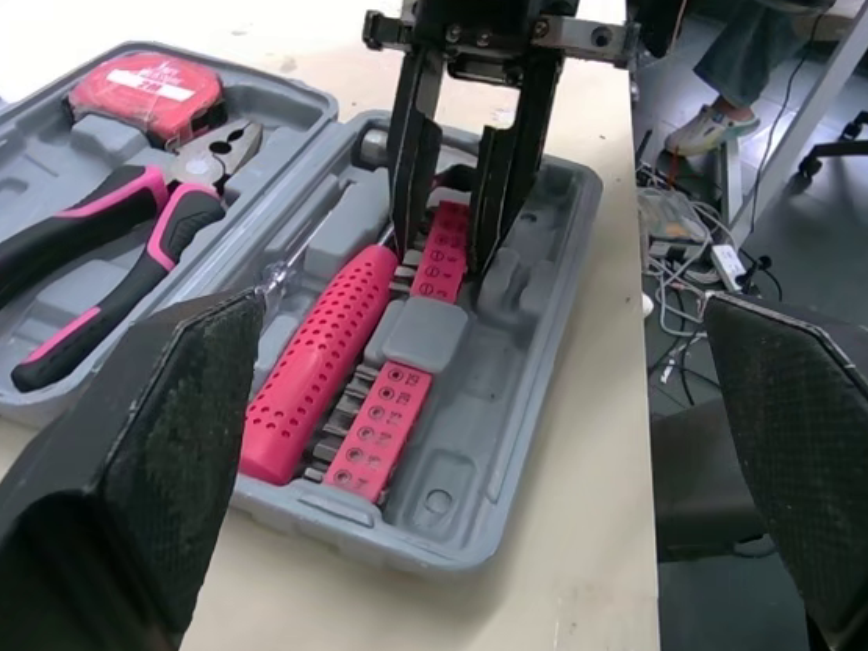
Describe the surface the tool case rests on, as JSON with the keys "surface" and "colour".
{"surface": "tabletop", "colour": "cream"}

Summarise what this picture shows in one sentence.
A black gripper reaches into an open grey case of pink and black hand tools on a table, with cables and a person's foot visible on the floor beyond.

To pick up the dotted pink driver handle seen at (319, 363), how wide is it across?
approximately 0.021 metres

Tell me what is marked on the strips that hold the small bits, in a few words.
Dark bit-shape symbols and size labels

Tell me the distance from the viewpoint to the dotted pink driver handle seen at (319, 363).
approximately 0.189 metres

